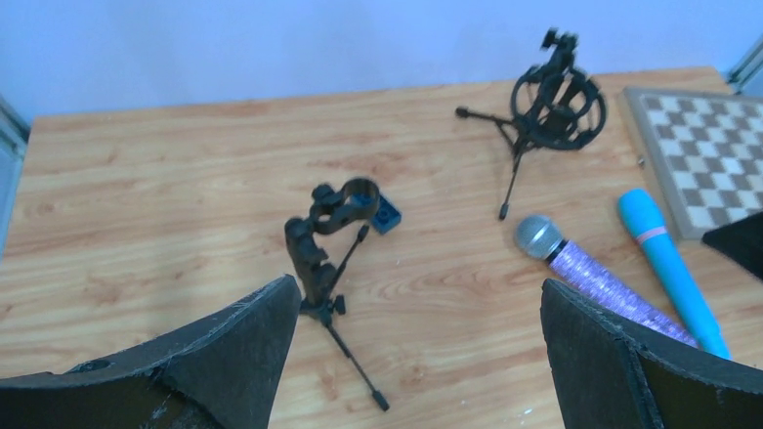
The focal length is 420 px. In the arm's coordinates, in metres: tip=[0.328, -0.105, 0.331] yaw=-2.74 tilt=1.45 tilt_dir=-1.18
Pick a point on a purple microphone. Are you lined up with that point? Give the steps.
Purple microphone: pixel (539, 239)
Where the gripper would land if it went straight down: (385, 426)
Offset right in the image ~ 0.172 m
Offset up in the image ~ 0.202 m
Image right, in the arm's axes = (cos(yaw), sin(yaw)) = (cos(-2.74), sin(-2.74)) = (-0.920, -0.391)
Image up, in the arm's axes = (-sin(yaw), cos(yaw)) = (0.391, -0.920)
Move = offset right * image right + offset up * image up = 0.172 * (-0.920, -0.391) + 0.202 * (0.391, -0.920) = (-0.079, -0.253) m
Goal = tip + move = (0.328, -0.105) + (-0.079, -0.253) = (0.249, -0.358) m
Distance to move = sqrt((-0.079)**2 + (-0.253)**2) = 0.265 m
Lined up (within 0.02 m)? 0.265 >= 0.02, so no
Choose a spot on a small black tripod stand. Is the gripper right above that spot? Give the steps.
Small black tripod stand: pixel (335, 209)
Where the gripper would land if it went straight down: (385, 426)
Offset right in the image ~ -0.049 m
Offset up in the image ~ 0.117 m
Image right, in the arm's axes = (cos(yaw), sin(yaw)) = (cos(-2.74), sin(-2.74)) = (-0.920, -0.391)
Image up, in the arm's axes = (-sin(yaw), cos(yaw)) = (0.391, -0.920)
Move = offset right * image right + offset up * image up = -0.049 * (-0.920, -0.391) + 0.117 * (0.391, -0.920) = (0.091, -0.088) m
Goal = tip + move = (0.328, -0.105) + (0.091, -0.088) = (0.419, -0.193) m
Distance to move = sqrt(0.091**2 + (-0.088)**2) = 0.127 m
Lined up (within 0.02 m)? 0.127 >= 0.02, so no
